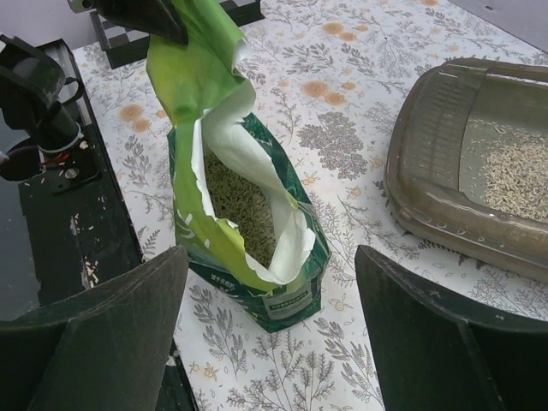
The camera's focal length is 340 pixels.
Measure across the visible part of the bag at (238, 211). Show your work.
Real span ≈ 26.9 cm
Edges: (169, 42), (286, 326)
Apparent span = sqrt((286 - 169)^2 + (326 - 42)^2) = 307 px
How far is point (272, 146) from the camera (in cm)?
32.7
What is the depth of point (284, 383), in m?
0.319
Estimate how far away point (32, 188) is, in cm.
47.8
